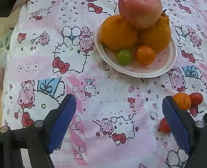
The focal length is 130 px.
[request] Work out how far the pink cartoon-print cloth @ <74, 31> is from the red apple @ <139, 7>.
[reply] 18.1 centimetres
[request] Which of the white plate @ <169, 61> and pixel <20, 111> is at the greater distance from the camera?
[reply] The white plate @ <169, 61>
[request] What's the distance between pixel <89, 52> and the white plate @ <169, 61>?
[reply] 18.3 centimetres
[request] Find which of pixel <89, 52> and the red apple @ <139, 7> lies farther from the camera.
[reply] Pixel <89, 52>
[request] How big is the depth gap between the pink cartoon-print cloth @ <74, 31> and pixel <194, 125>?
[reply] 23.7 centimetres
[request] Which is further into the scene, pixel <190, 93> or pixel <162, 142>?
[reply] Pixel <190, 93>
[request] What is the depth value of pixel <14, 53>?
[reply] 27.6 centimetres
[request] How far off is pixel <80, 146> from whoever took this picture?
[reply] 21.4 centimetres
